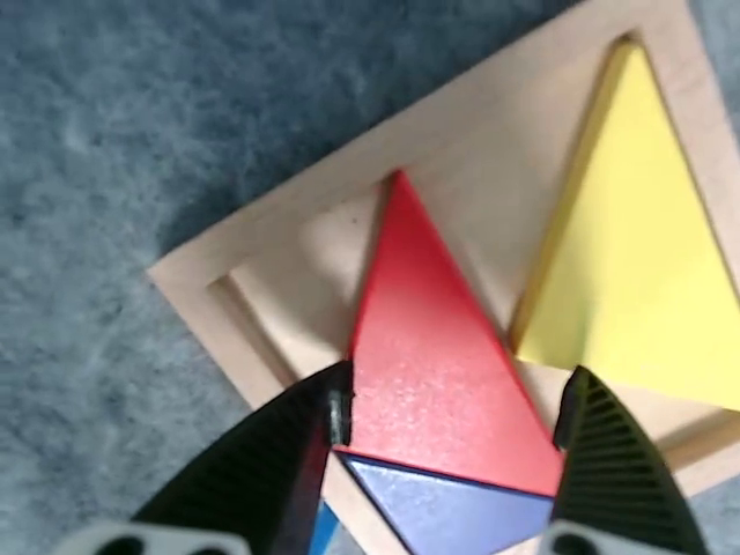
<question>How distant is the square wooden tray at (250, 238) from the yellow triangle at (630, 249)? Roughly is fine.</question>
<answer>3 inches.</answer>
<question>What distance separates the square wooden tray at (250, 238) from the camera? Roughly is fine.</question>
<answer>4 inches.</answer>
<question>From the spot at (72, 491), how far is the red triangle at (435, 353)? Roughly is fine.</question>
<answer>4 inches.</answer>
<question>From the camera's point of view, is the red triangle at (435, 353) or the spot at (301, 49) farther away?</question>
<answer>The red triangle at (435, 353).</answer>
